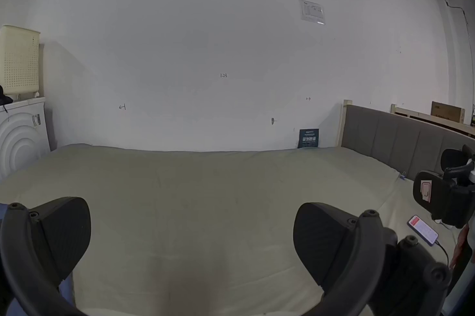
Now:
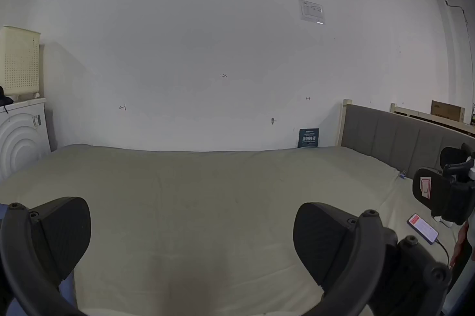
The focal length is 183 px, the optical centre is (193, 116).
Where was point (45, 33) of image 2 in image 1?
[44, 32]
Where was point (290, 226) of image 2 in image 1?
[289, 227]
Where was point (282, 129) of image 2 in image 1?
[282, 130]
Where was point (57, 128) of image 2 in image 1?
[57, 127]
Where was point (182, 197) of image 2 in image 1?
[181, 197]
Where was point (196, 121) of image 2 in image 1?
[196, 121]
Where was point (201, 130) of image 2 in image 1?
[201, 130]
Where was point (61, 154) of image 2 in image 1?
[60, 153]
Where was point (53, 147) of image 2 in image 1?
[53, 147]
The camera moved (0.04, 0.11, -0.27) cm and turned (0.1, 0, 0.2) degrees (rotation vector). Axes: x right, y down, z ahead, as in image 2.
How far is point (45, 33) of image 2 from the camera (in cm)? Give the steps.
In image 1: (44, 32)
Lens distortion: too large to triangulate
Estimated depth ≈ 102.7 cm
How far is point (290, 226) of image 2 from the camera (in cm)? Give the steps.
In image 1: (289, 227)
Lens distortion: too large to triangulate
Estimated depth ≈ 43.1 cm
